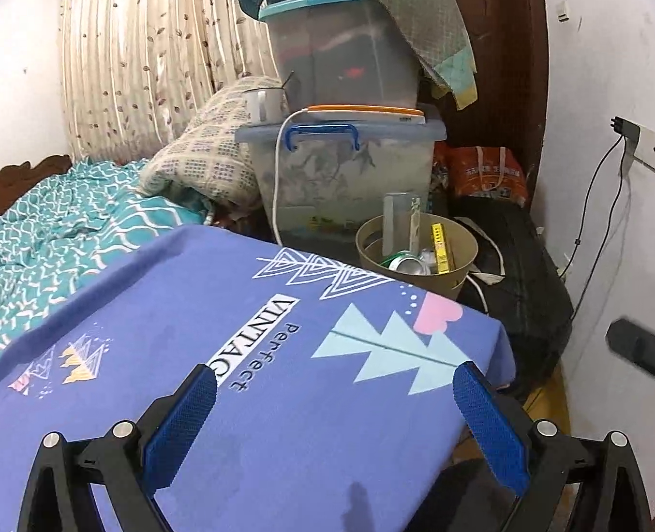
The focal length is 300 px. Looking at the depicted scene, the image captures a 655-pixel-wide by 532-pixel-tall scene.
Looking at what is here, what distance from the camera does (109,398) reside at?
0.252 metres

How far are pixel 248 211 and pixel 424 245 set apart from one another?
0.475 metres

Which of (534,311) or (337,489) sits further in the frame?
(534,311)

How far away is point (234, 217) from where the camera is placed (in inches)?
31.17

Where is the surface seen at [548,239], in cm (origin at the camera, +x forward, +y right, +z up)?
(93.2, 86.6, 12.1)

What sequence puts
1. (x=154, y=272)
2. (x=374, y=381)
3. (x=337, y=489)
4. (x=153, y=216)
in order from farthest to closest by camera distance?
(x=153, y=216) → (x=154, y=272) → (x=374, y=381) → (x=337, y=489)

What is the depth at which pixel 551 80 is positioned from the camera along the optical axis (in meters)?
0.749

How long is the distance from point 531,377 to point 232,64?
5.460 feet

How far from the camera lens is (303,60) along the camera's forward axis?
21.17 inches

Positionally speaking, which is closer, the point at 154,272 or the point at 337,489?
the point at 337,489

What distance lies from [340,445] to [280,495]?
0.212 feet

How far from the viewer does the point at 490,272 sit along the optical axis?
711mm

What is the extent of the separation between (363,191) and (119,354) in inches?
21.36

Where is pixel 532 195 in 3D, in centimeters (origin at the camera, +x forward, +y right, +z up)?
(108.5, 92.2, 33.7)

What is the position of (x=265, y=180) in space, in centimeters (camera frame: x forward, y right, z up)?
(68.6, -15.0, 20.8)

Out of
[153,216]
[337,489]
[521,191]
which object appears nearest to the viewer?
[337,489]

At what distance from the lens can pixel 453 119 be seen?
1096 millimetres

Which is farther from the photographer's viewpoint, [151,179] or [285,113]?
[151,179]

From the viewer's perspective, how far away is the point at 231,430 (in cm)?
22.4

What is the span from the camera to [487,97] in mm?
958

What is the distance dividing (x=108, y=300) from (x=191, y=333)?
262 millimetres

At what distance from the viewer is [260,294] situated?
389 millimetres

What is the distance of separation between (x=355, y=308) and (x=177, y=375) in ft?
0.718
